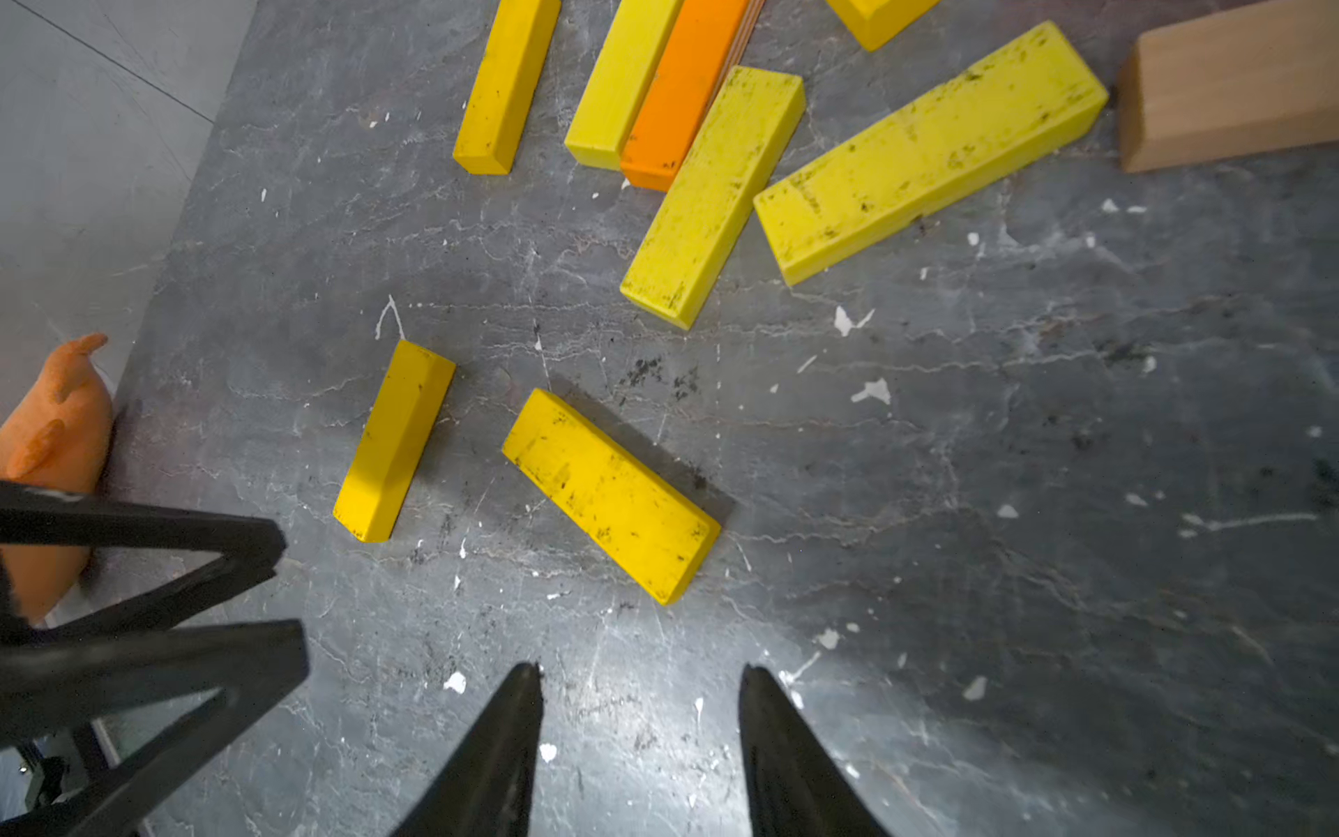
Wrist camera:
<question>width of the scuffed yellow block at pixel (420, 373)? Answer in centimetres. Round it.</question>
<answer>3 cm</answer>
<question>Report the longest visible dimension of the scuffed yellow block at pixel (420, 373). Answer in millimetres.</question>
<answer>90 mm</answer>
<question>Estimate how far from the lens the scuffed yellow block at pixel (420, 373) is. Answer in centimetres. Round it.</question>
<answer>22 cm</answer>
